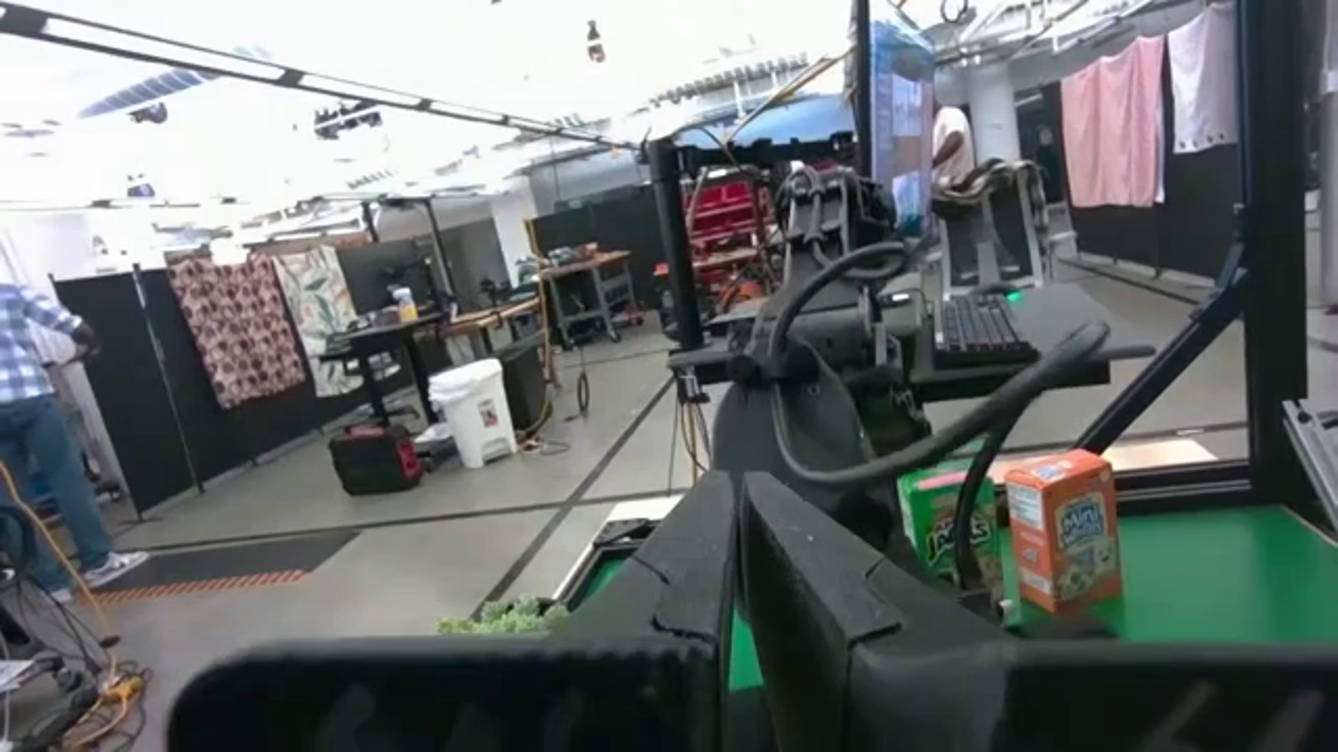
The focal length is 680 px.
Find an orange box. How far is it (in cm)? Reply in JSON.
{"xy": [1060, 487], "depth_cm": 54.9}
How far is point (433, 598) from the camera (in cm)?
268.4
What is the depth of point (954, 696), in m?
0.041
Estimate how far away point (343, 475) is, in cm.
419.5
